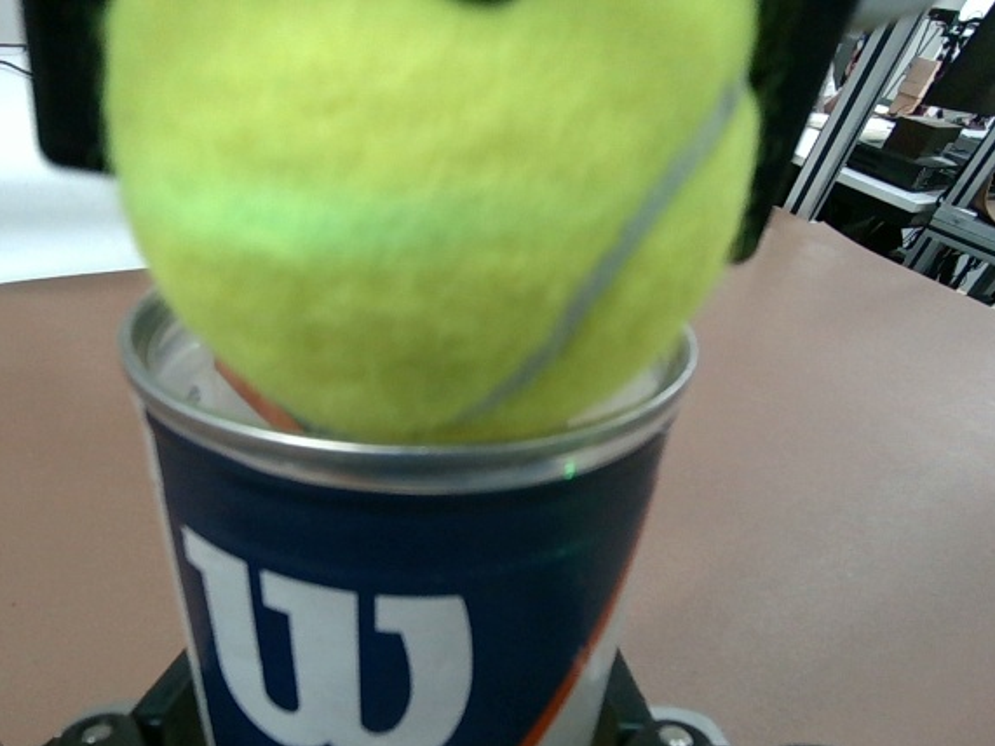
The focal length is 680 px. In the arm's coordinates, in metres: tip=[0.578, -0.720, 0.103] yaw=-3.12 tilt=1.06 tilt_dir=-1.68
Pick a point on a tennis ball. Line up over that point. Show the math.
Tennis ball: at (434, 218)
Going straight down, the gripper lands: below the picture
Error right in the picture ≈ -0.018 m
Error up in the picture ≈ -0.037 m (as if seen from straight overhead; perspective puts the point's pixel above the landing spot)
Picture right, in the arm's axes = (cos(yaw), sin(yaw)) = (cos(-3.12), sin(-3.12)) = (-1.000, -0.022)
Picture up, in the arm's axes = (-sin(yaw), cos(yaw)) = (0.022, -1.000)
Move = error right * picture right + error up * picture up = -0.018 * (-1.000, -0.022) + (-0.037) * (0.022, -1.000) = (0.017, 0.037) m
Target = tip + move = (0.578, -0.720) + (0.017, 0.037) = (0.595, -0.683) m
Distance to move = sqrt(0.017^2 + 0.037^2) = 0.041 m
Lined up already (within 0.02 m)? 0.041 >= 0.02, so no
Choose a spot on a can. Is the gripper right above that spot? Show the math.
Can: at (403, 610)
Going straight down, the gripper lands: below the picture
Error right in the picture ≈ -0.013 m
Error up in the picture ≈ -0.044 m (as if seen from straight overhead; perspective puts the point's pixel above the landing spot)
Picture right, in the arm's axes = (cos(yaw), sin(yaw)) = (cos(-3.12), sin(-3.12)) = (-1.000, -0.022)
Picture up, in the arm's axes = (-sin(yaw), cos(yaw)) = (0.022, -1.000)
Move = error right * picture right + error up * picture up = -0.013 * (-1.000, -0.022) + (-0.044) * (0.022, -1.000) = (0.012, 0.044) m
Target = tip + move = (0.578, -0.720) + (0.012, 0.044) = (0.590, -0.676) m
Distance to move = sqrt(0.012^2 + 0.044^2) = 0.046 m
Lined up (within 0.02 m)? 0.046 >= 0.02, so no
